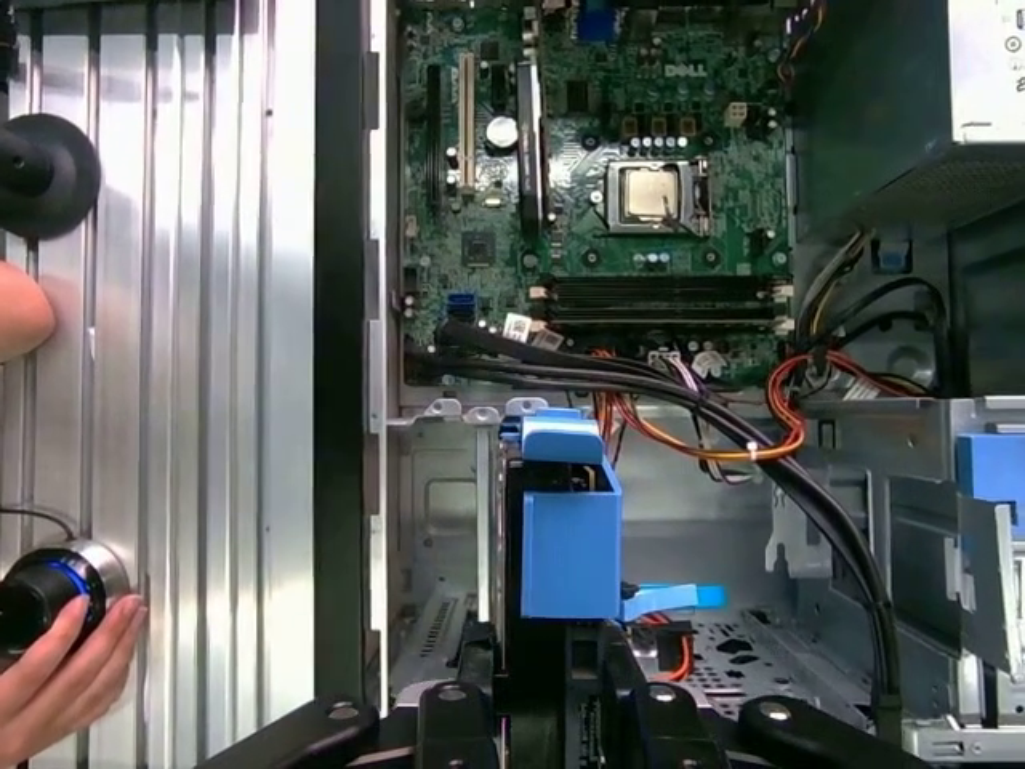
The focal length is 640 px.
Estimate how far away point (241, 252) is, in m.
0.419
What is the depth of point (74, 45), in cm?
42.4
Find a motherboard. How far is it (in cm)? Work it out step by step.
Location: (596, 144)
Edges: (404, 193), (785, 193)
Apparent size = 785 − 404 = 381 px
Real size ≈ 24.1 cm
Depth = focal length × real size ÷ apparent size = 640 × 24.1 ÷ 381 = 40.5 cm
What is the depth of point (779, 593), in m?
0.403
